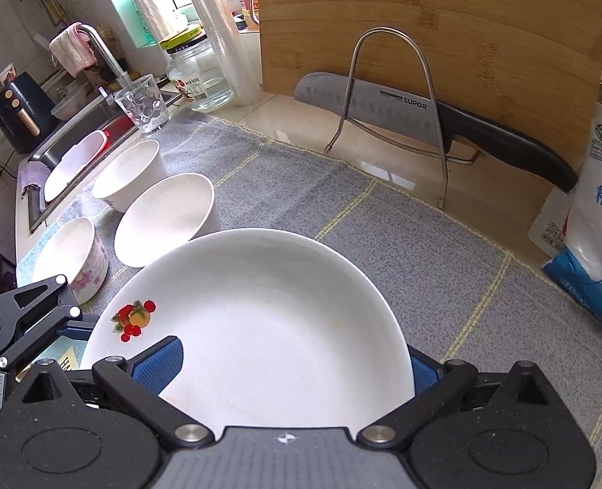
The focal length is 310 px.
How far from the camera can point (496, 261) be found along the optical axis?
0.747ft

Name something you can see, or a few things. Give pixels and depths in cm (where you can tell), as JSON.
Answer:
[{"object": "glass", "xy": [143, 107]}, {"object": "sink", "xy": [62, 137], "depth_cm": 86.0}, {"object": "wire rack", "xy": [395, 116]}, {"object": "salt bag", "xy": [600, 240]}]

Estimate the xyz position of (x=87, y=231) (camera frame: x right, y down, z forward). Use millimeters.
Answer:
(-255, -21, 320)

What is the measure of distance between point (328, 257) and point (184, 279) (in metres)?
0.078

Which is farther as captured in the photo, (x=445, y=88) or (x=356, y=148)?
(x=356, y=148)

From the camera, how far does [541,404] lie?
58 mm

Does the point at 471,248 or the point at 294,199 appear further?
the point at 294,199

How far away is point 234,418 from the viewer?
0.133m

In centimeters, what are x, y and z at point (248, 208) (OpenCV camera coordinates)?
(-5.4, -3.8, 32.6)

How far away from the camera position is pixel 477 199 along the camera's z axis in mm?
270

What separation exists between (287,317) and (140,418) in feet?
0.332

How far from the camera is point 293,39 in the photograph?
0.301 metres

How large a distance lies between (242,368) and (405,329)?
0.126m

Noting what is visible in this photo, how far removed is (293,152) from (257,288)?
0.244 meters

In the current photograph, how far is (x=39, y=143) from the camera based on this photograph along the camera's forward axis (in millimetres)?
876

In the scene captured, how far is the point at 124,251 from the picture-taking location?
0.885ft

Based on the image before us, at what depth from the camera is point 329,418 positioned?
12.2 centimetres
